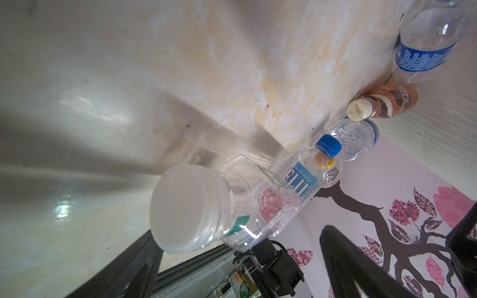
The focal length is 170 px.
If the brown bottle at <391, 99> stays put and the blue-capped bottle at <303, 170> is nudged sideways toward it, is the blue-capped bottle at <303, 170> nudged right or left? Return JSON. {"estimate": "right"}
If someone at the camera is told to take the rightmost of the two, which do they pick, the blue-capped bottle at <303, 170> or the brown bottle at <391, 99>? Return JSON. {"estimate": "the brown bottle"}
